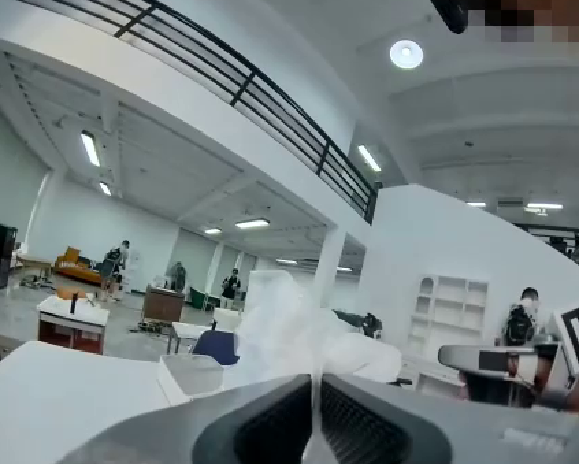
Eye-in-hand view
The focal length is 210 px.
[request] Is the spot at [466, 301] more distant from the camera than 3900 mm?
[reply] No.
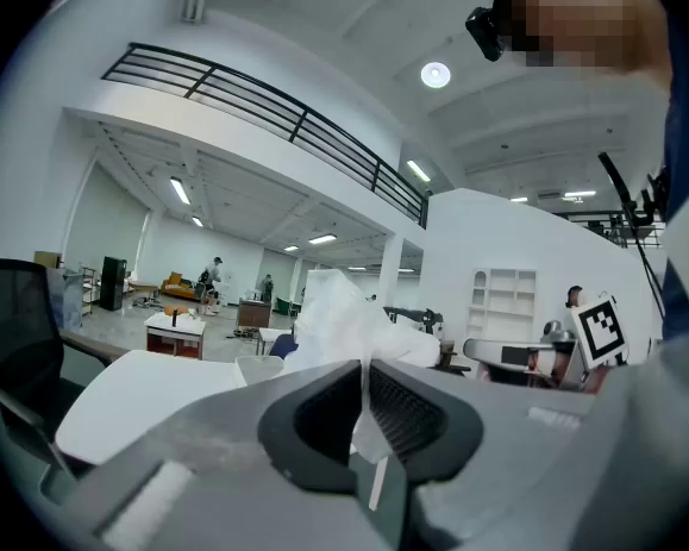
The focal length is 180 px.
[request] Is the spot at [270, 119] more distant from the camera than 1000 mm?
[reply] Yes.
